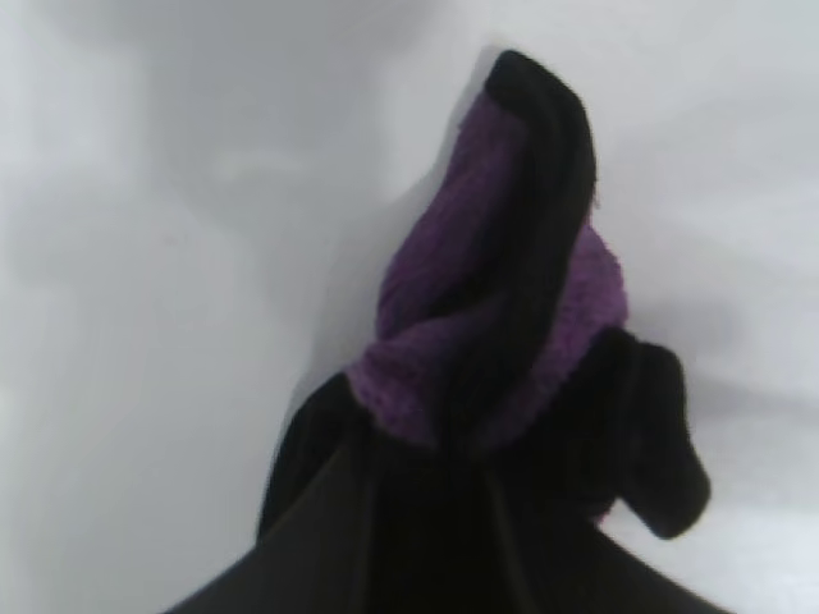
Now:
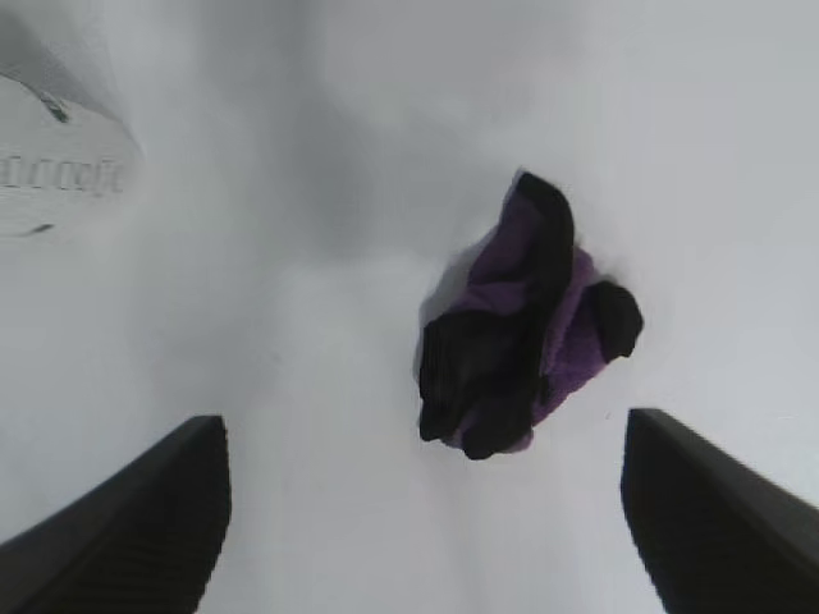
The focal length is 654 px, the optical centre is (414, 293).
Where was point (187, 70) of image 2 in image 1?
out of view
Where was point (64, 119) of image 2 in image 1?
out of view
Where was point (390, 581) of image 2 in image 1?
out of view
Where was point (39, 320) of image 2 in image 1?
out of view
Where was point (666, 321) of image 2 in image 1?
out of view
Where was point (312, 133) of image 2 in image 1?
[283, 299]
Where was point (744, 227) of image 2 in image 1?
out of view
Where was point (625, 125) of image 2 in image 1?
out of view
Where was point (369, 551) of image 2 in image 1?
out of view
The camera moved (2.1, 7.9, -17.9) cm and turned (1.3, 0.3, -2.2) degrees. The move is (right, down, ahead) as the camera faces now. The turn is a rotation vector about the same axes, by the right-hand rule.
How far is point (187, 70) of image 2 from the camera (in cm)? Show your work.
Same point in image 1: out of view, so can't triangulate
Depth by eye ≈ 32.2 cm
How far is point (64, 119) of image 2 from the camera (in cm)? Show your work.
Same point in image 1: out of view, so can't triangulate
Depth by eye ≈ 28.1 cm
